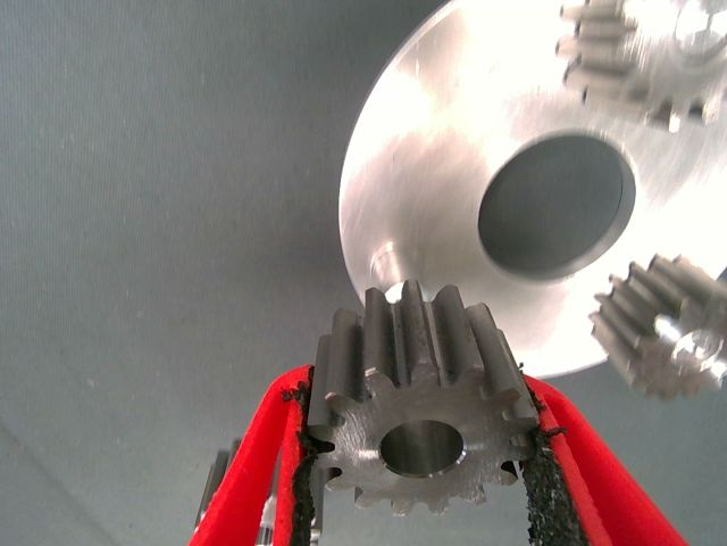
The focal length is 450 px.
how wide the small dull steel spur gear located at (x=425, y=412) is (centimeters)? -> ~3.6 centimeters
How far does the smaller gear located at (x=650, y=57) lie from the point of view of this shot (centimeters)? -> ~9.4 centimeters
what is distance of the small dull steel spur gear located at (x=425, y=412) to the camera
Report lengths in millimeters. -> ~73 millimeters
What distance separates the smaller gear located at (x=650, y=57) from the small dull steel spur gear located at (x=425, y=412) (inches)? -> ~3.5 inches
